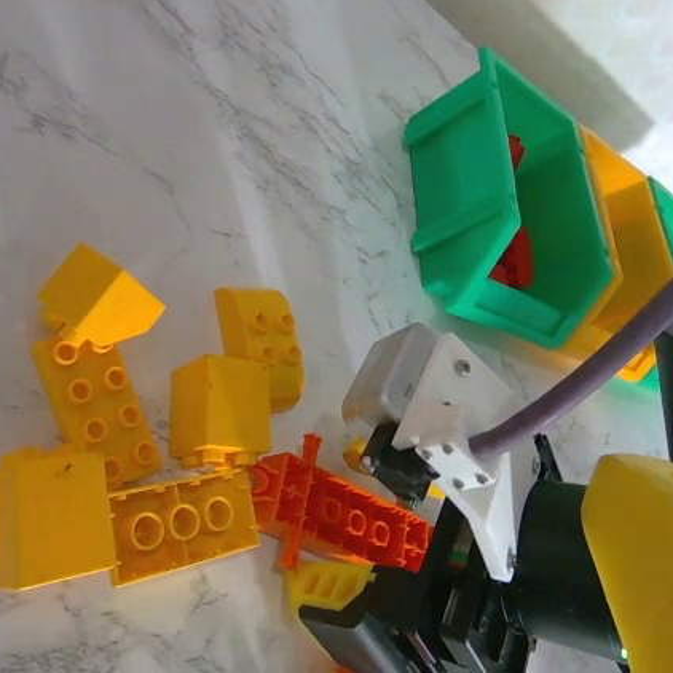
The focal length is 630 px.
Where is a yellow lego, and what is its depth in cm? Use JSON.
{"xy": [94, 302], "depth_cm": 23.2}
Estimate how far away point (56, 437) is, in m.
0.24
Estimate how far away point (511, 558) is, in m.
0.21
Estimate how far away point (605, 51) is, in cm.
62.9
